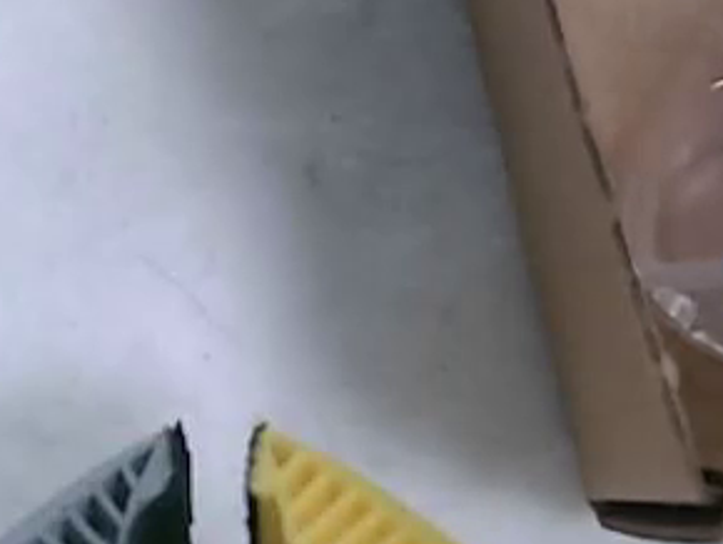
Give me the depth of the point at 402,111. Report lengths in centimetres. about 17.0 cm
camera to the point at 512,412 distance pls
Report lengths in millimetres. about 163 mm
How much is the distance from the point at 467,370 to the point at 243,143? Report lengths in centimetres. about 4.7 cm
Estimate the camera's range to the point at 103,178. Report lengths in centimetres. about 16.6 cm
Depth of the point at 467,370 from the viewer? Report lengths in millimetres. about 164 mm
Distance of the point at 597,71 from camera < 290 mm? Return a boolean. true
